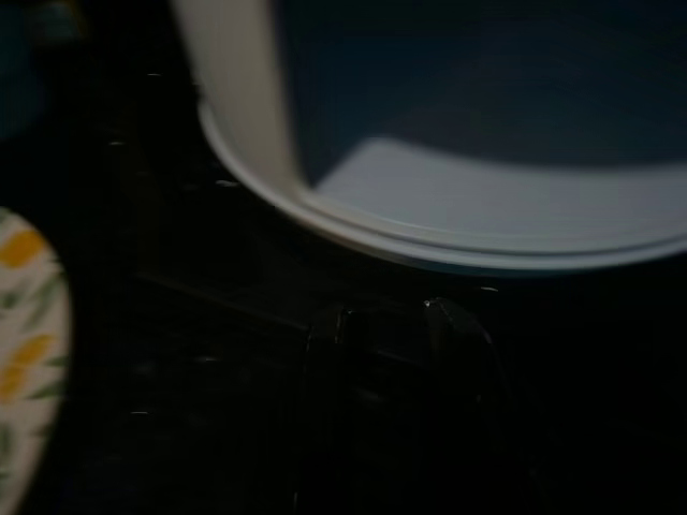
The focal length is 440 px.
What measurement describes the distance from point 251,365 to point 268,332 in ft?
0.035

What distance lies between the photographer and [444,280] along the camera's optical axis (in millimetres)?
130

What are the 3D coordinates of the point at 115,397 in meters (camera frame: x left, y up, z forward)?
(0.065, -0.040, 0.123)

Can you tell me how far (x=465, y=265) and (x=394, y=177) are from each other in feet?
0.128

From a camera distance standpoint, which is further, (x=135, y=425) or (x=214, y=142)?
(x=214, y=142)

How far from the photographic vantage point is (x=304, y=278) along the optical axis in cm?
14.5

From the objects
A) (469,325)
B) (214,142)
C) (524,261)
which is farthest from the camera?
(214,142)

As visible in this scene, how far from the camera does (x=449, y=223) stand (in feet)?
0.446

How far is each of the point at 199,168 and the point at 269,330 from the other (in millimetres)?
90

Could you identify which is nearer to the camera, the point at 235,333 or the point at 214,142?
the point at 235,333

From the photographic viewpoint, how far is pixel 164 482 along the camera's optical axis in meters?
0.103

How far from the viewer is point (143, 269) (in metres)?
0.150

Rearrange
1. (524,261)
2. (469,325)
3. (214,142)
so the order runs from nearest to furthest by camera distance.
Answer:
(469,325) < (524,261) < (214,142)

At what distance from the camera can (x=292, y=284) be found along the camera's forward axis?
144mm

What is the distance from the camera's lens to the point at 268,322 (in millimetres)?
127

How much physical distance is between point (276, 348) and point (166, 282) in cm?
5.2

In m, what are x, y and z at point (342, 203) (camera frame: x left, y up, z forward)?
(0.001, 0.017, 0.140)

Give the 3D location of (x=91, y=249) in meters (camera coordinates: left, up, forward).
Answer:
(0.092, 0.002, 0.156)

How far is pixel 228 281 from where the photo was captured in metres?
0.146

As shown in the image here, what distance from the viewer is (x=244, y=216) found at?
6.38 inches

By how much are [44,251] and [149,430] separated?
0.076 m

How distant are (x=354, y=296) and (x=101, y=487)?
81 millimetres
